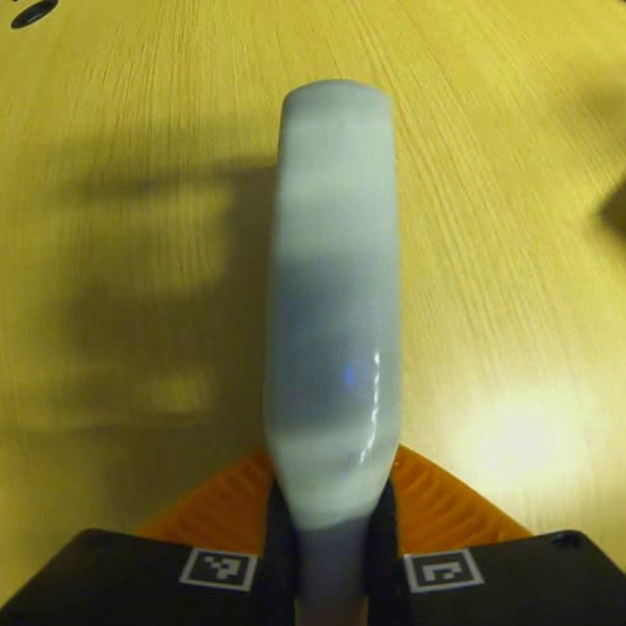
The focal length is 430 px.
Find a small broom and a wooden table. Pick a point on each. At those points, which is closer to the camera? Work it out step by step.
Small broom: pixel (334, 299), depth ≈ 10.8 cm
Wooden table: pixel (114, 206), depth ≈ 19.1 cm
Comparison: 10.8 < 19.1
Answer: small broom
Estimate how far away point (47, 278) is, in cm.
17.5
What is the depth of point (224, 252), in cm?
18.3
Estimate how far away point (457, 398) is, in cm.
15.5
